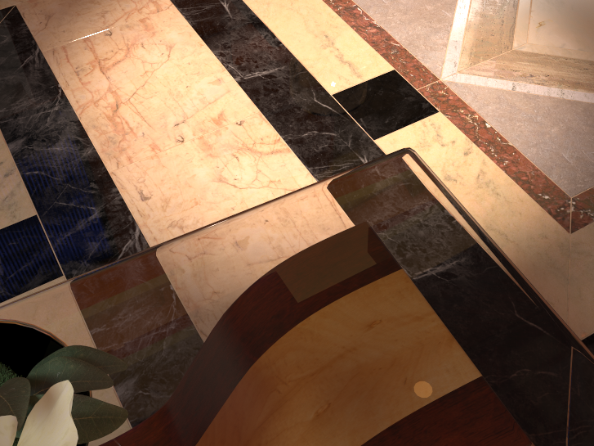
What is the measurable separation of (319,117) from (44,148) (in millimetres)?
837

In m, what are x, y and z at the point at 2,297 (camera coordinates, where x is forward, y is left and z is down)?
(1.82, 0.75, 0.19)

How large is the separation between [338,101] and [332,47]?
277 millimetres

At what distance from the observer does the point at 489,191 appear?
6.64 ft

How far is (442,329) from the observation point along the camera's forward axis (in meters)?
1.19

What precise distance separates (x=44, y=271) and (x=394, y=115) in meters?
1.11

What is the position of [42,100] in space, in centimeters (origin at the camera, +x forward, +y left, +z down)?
(229, 82, -39)

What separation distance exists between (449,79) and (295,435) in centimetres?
155

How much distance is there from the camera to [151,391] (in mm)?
1124

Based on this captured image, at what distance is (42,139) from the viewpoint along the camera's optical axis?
2176 millimetres

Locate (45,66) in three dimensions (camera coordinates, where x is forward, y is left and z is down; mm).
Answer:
(2395, 846, -525)

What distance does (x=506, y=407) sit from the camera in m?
1.11

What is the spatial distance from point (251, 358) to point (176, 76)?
4.66 feet

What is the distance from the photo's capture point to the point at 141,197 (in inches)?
79.7

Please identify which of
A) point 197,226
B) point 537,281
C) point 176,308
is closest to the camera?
point 176,308

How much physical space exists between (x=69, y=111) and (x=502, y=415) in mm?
1672

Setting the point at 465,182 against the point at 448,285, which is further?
the point at 465,182

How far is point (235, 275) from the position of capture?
1260 mm

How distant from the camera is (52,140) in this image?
7.13 ft

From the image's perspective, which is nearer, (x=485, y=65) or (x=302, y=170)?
(x=302, y=170)

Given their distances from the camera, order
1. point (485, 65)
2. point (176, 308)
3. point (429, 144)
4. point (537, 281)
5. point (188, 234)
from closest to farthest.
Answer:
1. point (176, 308)
2. point (188, 234)
3. point (537, 281)
4. point (429, 144)
5. point (485, 65)

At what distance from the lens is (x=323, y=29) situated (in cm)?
250

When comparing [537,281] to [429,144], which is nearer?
[537,281]
